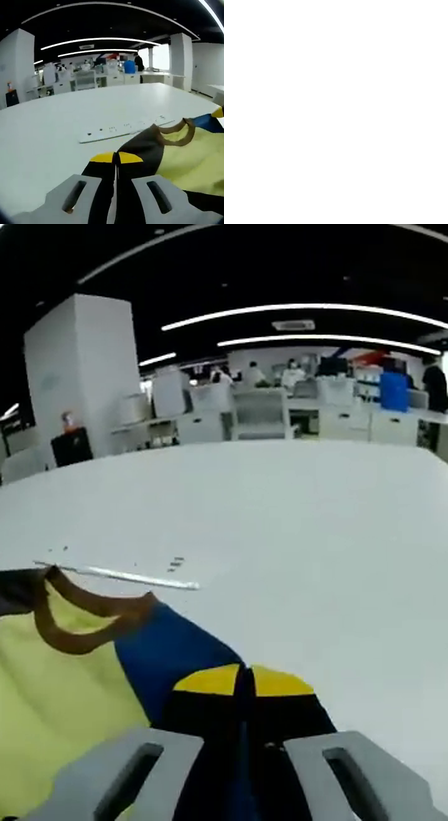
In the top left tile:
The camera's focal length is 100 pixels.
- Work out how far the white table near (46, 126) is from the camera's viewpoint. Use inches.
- 11.6 in
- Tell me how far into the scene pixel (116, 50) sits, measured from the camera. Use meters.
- 5.840 m
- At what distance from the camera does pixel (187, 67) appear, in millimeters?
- 2916 mm
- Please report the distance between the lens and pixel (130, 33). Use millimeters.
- 3735 mm
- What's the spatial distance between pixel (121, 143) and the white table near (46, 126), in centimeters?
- 26.6 cm
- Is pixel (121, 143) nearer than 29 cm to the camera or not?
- Yes
